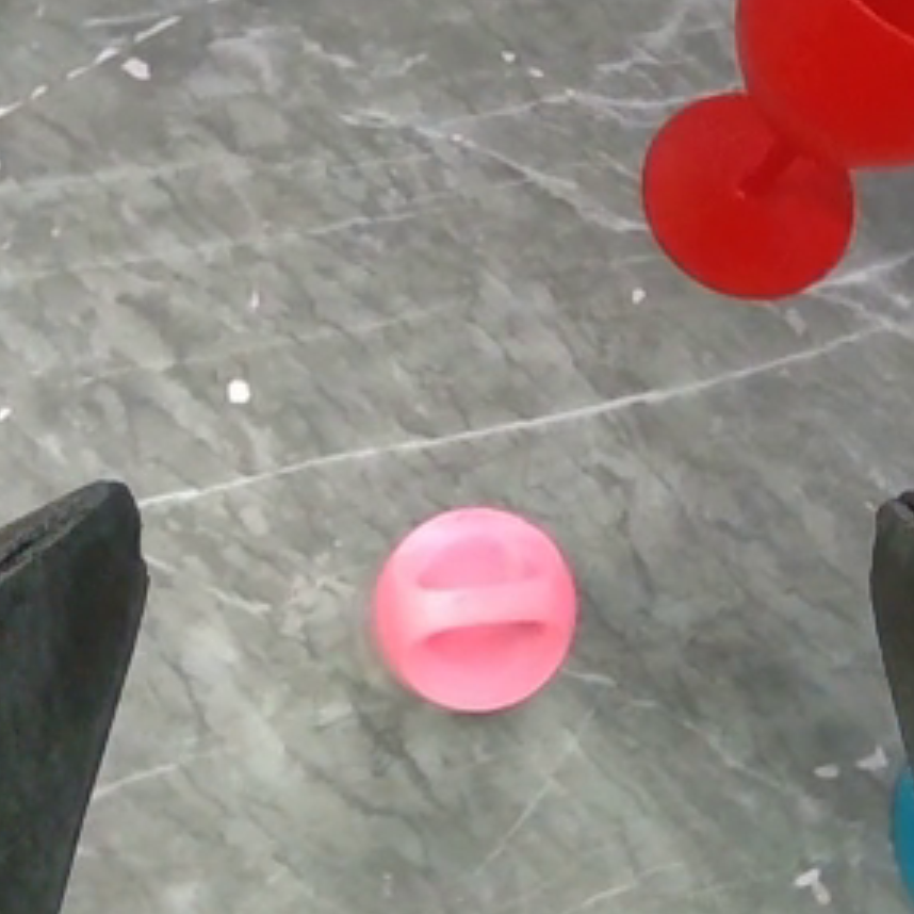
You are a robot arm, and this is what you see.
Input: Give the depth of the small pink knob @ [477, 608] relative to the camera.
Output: ~24.9 centimetres
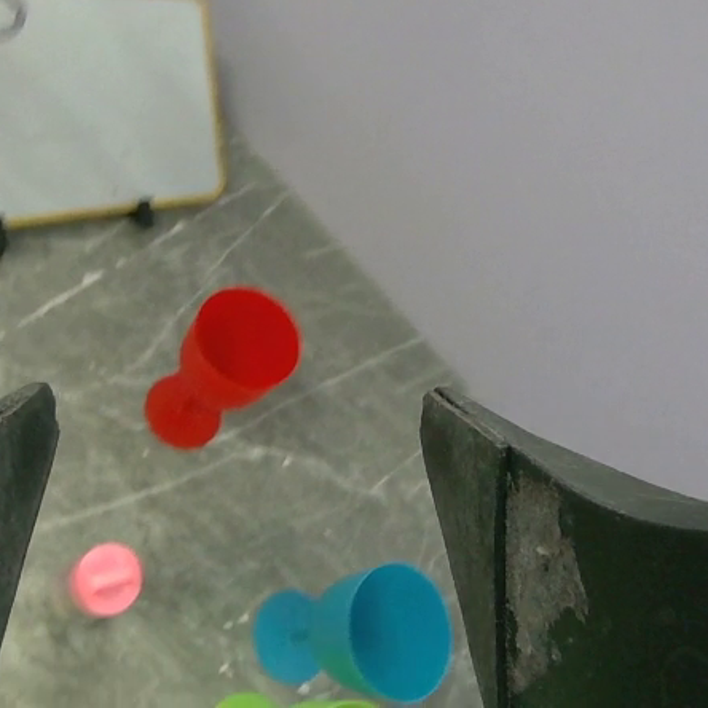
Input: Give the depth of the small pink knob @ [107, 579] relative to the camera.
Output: ~38.0 centimetres
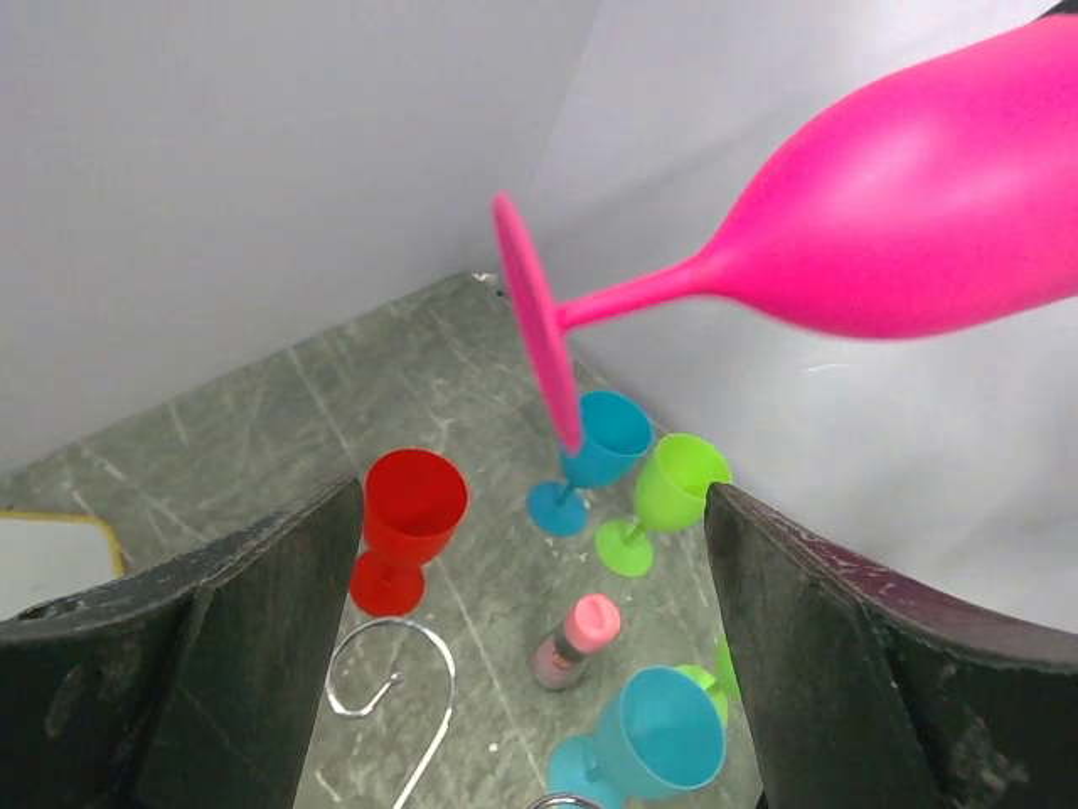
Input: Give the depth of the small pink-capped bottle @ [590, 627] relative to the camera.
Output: ~54.4 centimetres
